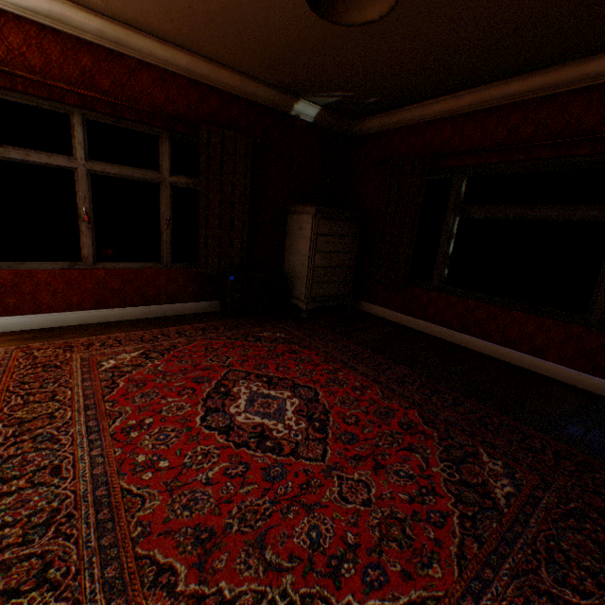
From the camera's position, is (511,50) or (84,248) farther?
(84,248)

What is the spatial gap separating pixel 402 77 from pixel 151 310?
4.28 meters

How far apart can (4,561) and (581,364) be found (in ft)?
15.0

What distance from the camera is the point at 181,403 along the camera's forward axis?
2.22 m

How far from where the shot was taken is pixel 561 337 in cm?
330

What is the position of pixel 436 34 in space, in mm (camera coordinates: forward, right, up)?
(2797, 1237, 2478)

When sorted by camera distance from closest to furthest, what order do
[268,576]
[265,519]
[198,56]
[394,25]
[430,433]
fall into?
[268,576] < [265,519] < [430,433] < [394,25] < [198,56]

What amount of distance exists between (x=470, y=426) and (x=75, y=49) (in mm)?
4993

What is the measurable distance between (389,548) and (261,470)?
728 mm

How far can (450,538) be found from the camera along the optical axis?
1.42m

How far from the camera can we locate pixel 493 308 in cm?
380

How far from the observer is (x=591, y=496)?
1739mm

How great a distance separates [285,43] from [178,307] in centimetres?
338

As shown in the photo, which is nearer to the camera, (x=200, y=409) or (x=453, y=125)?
(x=200, y=409)

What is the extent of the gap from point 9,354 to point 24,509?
2023 mm

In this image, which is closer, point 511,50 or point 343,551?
point 343,551

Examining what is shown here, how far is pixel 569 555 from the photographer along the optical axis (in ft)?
4.56

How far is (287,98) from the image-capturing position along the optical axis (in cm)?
437

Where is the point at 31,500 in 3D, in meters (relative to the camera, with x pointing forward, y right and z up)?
(1.39, -1.24, -0.91)

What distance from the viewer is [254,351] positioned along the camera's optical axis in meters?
3.26

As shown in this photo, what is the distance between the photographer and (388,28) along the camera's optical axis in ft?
9.12

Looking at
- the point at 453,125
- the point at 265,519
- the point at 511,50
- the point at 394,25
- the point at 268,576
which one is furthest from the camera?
the point at 453,125

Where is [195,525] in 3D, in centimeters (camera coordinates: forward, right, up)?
(137, -49, -101)
